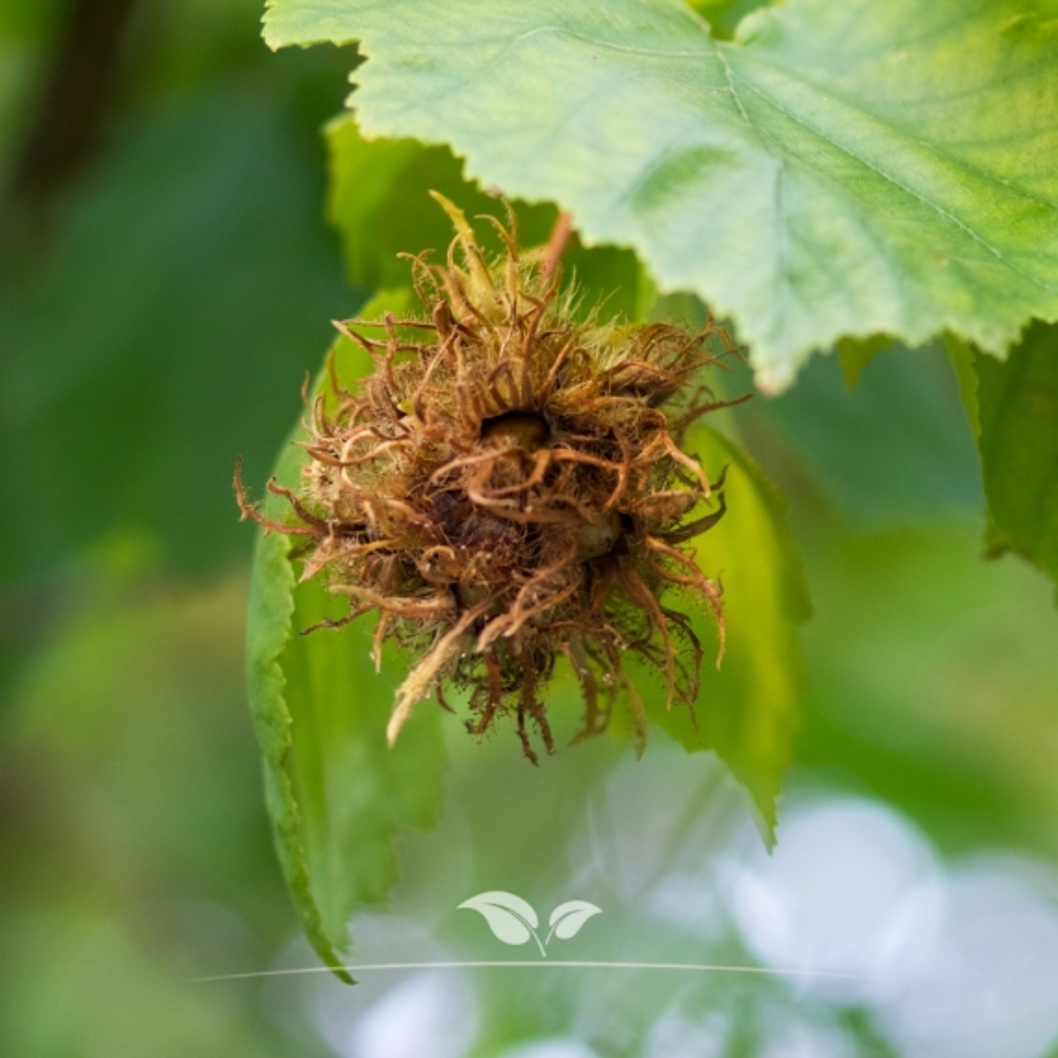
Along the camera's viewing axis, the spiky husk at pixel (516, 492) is 22 centimetres out.
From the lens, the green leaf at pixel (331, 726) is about 26 centimetres away.
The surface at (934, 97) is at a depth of 23 centimetres.
